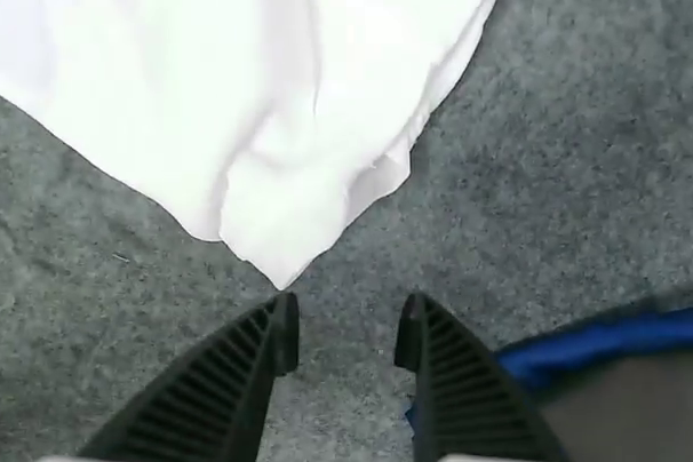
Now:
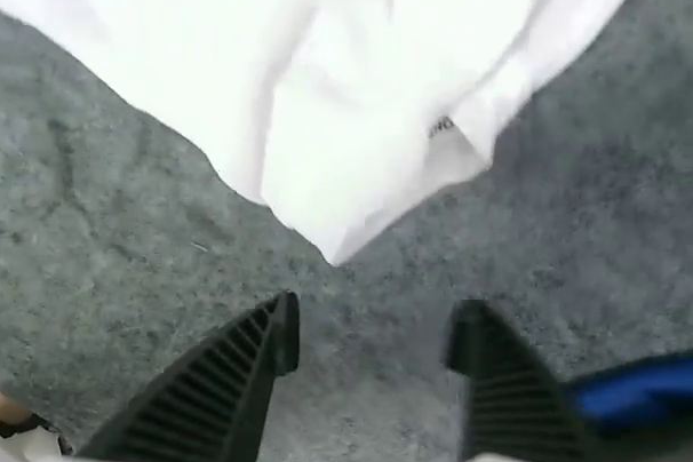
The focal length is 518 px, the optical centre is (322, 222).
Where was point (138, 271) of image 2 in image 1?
[62, 284]
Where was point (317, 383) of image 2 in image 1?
hidden
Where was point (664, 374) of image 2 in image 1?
[539, 351]
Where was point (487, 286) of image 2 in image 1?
[386, 280]
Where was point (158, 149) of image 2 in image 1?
[80, 165]
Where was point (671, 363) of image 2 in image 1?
[544, 342]
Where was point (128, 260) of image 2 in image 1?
[52, 274]
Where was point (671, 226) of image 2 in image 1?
[529, 222]
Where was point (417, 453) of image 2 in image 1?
[336, 449]
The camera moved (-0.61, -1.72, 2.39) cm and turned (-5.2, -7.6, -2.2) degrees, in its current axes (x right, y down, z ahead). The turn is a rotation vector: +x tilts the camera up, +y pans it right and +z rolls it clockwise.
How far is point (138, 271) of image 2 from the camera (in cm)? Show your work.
In image 1: (62, 284)
Lens distortion: small
Without the rotation = (62, 284) rotated by (5.2, 7.6, 2.2) degrees = (143, 226)
Shift in y = 226 - 271 = -45 px
Pixels from centre = 226 - 222 = 4 px
Depth = (focal length * move down - pixels from centre * move ahead) / shift = (518 * (-1.72) - 4 * 2.39) / (-45) = (-890.96 - 9.56) / (-45) = -900.52 / (-45) = 20.0 cm
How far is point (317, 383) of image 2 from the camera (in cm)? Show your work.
In image 1: hidden, so can't triangulate
Depth ≈ 22.7 cm
